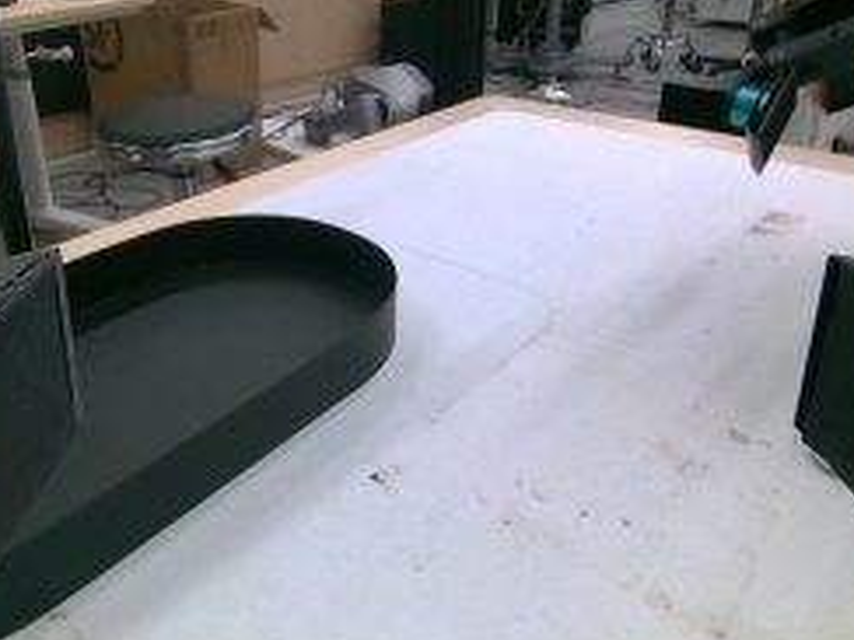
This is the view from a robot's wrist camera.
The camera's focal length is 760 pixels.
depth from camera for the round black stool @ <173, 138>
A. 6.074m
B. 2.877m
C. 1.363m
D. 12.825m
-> C
